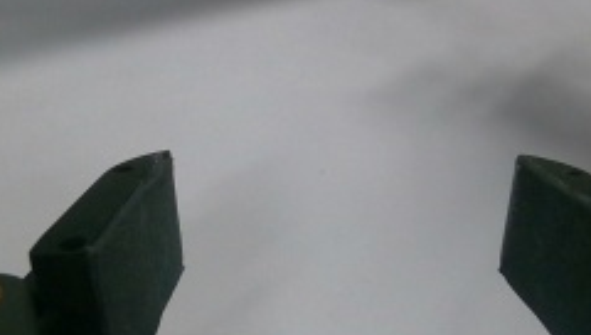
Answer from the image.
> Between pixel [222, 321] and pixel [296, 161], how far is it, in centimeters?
Roughly 7.4 centimeters
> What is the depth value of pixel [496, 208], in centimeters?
Roughly 24.2 centimeters
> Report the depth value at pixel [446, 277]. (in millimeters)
Roughly 207 millimeters
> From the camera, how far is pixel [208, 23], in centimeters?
Roughly 23.7 centimeters
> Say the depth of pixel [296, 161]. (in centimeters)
Roughly 21.1 centimeters
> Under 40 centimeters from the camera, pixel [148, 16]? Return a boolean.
True
